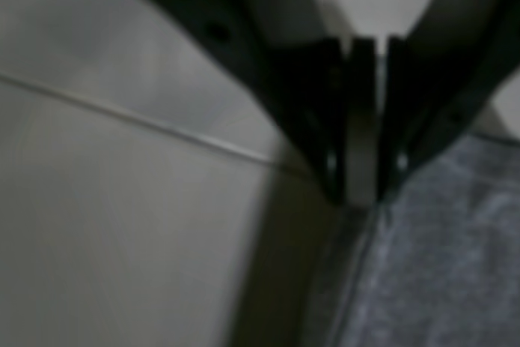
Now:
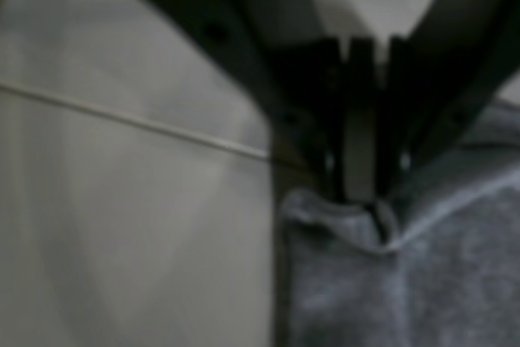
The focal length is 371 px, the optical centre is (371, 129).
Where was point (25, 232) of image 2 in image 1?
out of view
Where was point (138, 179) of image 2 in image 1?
out of view
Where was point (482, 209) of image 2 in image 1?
hidden
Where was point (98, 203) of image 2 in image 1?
out of view
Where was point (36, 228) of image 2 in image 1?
out of view
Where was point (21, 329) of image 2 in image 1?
out of view
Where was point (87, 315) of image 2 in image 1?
out of view
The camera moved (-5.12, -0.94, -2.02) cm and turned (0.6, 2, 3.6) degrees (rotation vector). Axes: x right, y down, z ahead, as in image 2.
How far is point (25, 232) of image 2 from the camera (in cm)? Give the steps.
In image 1: out of view, so can't triangulate
Depth by eye ≈ 7.1 cm
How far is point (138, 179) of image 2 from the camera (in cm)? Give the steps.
In image 1: out of view, so can't triangulate
Depth by eye ≈ 8.6 cm
